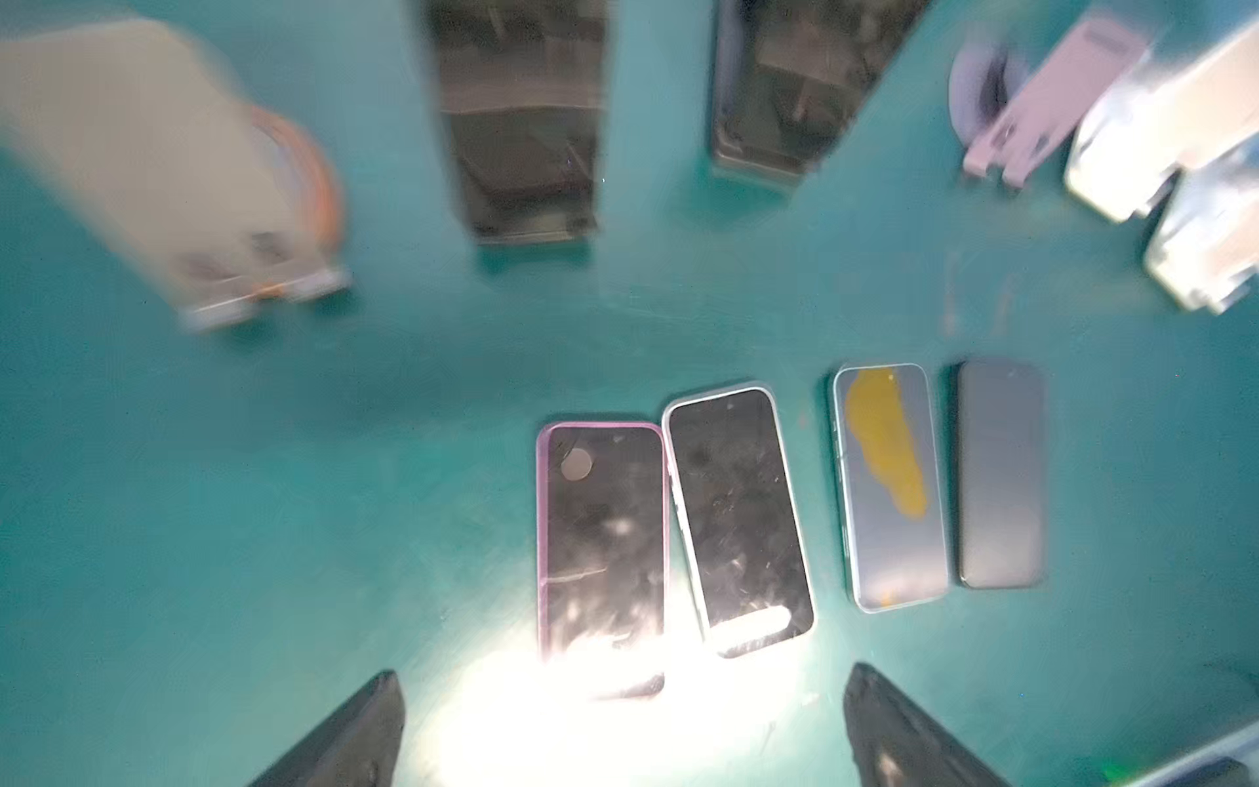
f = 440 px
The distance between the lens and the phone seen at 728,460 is 259 mm.
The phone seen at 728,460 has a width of 71 mm.
